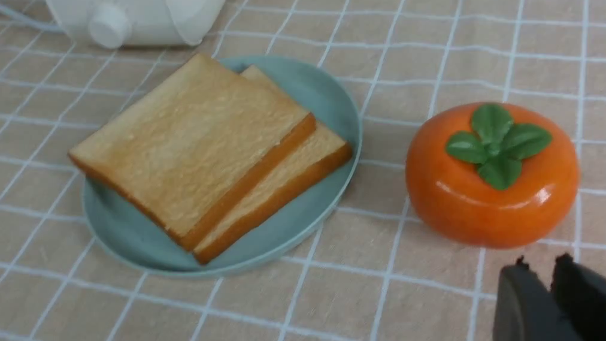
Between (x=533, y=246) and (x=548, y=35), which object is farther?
(x=548, y=35)

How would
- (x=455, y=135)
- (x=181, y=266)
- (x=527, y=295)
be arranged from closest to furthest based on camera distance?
(x=527, y=295), (x=455, y=135), (x=181, y=266)

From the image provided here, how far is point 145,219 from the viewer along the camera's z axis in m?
0.361

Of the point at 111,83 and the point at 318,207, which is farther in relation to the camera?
the point at 111,83

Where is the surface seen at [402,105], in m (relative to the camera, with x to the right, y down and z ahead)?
(0.072, -0.047, 0.387)

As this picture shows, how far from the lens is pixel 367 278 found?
30.4cm

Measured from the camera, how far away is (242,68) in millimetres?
427

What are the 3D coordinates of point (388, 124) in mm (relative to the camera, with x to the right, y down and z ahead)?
(60, -32, 378)

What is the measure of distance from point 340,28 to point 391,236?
0.702 ft

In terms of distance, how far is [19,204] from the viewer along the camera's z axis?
0.399m

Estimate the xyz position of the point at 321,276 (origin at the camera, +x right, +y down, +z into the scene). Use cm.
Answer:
(1.0, 6.1, 31.1)

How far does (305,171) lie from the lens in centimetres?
34.1

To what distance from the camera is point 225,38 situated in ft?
1.570

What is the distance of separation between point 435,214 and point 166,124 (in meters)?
0.190

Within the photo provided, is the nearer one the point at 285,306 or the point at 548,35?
the point at 285,306

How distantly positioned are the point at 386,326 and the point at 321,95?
0.588ft

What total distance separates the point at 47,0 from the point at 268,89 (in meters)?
0.200

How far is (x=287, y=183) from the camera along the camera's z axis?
33.7cm

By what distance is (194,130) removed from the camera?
35.9cm

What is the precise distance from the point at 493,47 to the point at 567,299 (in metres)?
0.347

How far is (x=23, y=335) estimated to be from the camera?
327 mm

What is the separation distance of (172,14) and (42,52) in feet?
0.573

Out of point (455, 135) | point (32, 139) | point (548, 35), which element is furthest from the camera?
point (32, 139)
